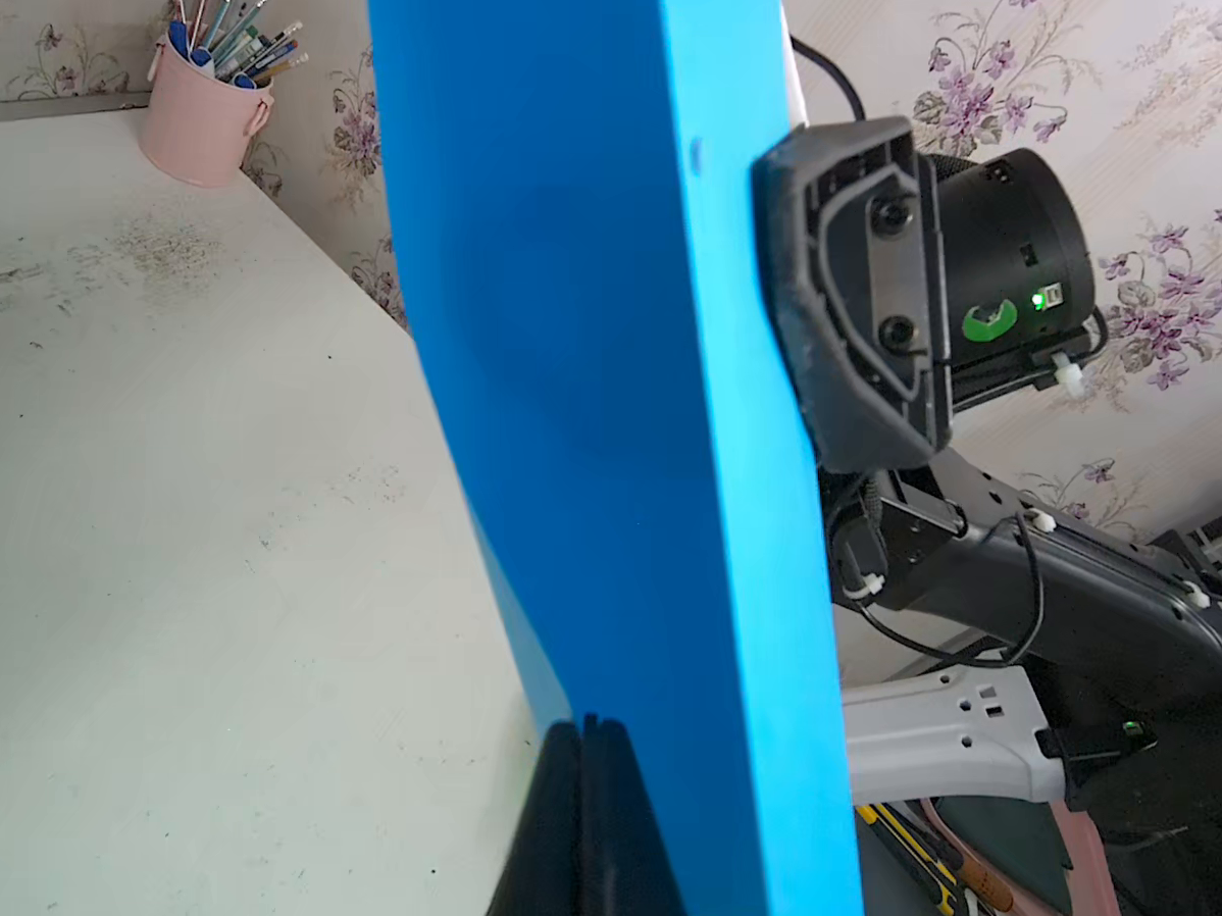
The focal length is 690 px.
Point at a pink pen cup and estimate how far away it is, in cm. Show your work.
Position in the image: (204, 115)
Endpoints: (169, 175), (213, 78)
Apparent size = sqrt((213 - 169)^2 + (175 - 78)^2) = 107 px
True size ≈ 10.7 cm
Distance from the camera = focal length * true size / apparent size = 690 * 10.7 / 107 = 69.0 cm
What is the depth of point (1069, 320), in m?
0.213
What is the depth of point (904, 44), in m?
0.552
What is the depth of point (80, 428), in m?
0.487
